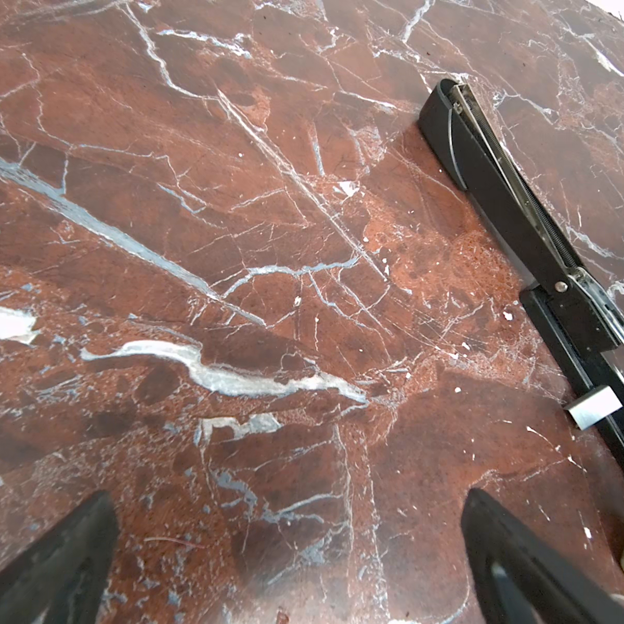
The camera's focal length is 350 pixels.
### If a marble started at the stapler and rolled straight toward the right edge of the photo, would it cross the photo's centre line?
no

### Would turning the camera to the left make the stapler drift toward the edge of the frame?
yes

